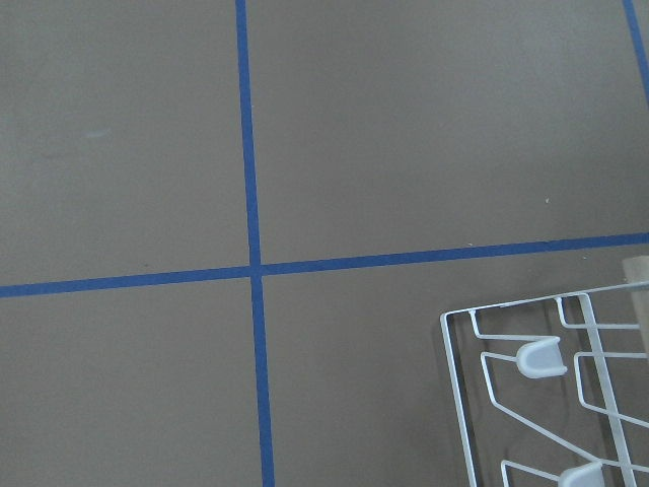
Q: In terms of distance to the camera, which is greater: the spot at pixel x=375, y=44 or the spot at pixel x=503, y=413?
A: spot at pixel x=375, y=44
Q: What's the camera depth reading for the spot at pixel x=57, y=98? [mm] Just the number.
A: 456
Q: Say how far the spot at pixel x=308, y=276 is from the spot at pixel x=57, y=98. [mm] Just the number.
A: 300
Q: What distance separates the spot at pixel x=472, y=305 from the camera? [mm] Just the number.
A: 424
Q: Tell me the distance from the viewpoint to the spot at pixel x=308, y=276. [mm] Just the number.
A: 427
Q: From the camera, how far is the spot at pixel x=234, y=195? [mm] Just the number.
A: 440
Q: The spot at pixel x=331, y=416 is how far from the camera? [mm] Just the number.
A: 402
